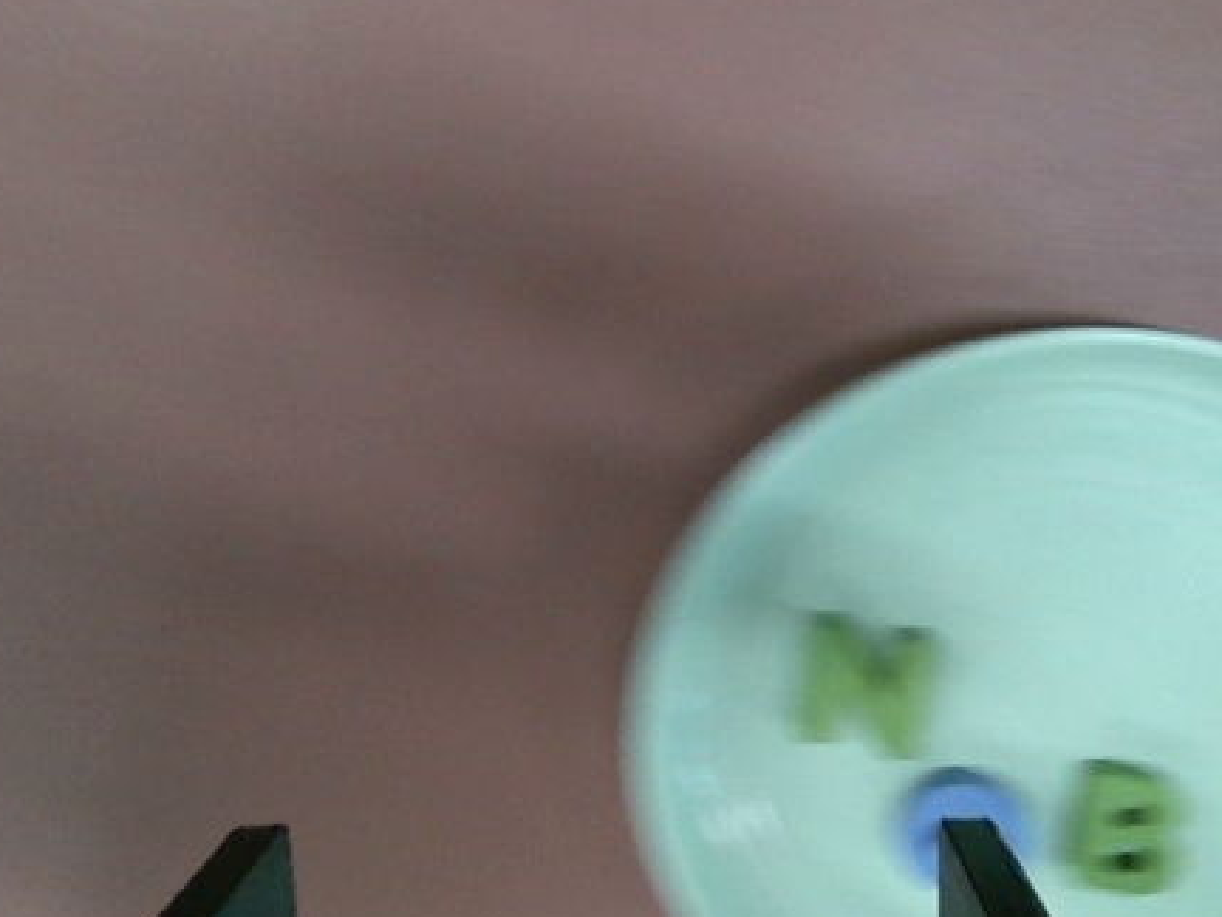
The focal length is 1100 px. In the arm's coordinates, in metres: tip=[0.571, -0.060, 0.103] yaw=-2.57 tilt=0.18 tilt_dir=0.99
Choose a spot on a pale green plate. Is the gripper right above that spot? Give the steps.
Pale green plate: at (1180, 561)
Going straight down, the gripper lands at: (704, 621)
Offset right in the picture ≈ 0.108 m
Offset up in the picture ≈ 0.014 m
Picture right, in the arm's axes = (cos(yaw), sin(yaw)) = (cos(-2.57), sin(-2.57)) = (-0.841, -0.541)
Picture up, in the arm's axes = (-sin(yaw), cos(yaw)) = (0.541, -0.841)
Move = offset right * picture right + offset up * picture up = 0.108 * (-0.841, -0.541) + 0.014 * (0.541, -0.841) = (-0.083, -0.070) m
Goal = tip + move = (0.571, -0.060) + (-0.083, -0.070) = (0.488, -0.130) m
Length of the move = sqrt((-0.083)^2 + (-0.070)^2) = 0.109 m
Lined up (within 0.02 m)? 0.109 >= 0.02, so no
